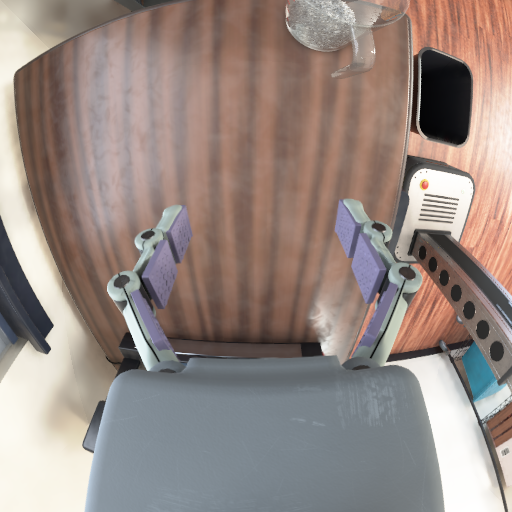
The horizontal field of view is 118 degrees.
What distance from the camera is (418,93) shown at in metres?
0.509

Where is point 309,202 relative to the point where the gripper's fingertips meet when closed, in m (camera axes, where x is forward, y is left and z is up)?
(0.239, -0.080, 0.066)

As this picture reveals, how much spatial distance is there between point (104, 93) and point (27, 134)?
21.9 centimetres

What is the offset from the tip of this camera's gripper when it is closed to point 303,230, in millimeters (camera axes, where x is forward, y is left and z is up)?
(265, -75, 24)

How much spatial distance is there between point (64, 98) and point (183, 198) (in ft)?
0.992

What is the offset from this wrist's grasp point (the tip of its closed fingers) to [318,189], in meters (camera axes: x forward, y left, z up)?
(0.227, -0.093, 0.085)

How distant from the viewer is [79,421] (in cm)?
50.2

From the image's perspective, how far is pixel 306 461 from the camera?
0.033 m

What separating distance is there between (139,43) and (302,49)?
0.241m

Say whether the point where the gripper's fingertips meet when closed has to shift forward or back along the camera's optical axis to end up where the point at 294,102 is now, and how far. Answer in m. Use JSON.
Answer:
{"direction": "forward", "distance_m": 0.159}

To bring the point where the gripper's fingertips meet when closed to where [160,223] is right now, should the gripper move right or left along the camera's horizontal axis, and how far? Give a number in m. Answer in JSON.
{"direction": "left", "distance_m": 0.055}

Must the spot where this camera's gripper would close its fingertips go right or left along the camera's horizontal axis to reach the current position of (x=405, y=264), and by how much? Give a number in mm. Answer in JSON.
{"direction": "right", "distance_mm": 58}

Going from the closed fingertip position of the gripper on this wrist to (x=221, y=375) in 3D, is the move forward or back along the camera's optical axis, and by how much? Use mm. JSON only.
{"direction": "back", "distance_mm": 87}

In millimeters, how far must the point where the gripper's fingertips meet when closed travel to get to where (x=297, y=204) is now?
257

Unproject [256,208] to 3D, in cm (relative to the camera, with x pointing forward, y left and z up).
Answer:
(38.7, -0.1, 7.5)

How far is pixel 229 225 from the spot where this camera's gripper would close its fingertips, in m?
0.272

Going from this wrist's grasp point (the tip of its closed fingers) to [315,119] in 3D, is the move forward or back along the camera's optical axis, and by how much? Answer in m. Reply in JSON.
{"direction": "forward", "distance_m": 0.171}

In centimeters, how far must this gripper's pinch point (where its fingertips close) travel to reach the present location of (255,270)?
31.5

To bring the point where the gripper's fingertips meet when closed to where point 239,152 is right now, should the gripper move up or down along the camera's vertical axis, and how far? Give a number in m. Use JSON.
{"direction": "up", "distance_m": 0.133}

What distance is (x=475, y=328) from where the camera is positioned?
517mm
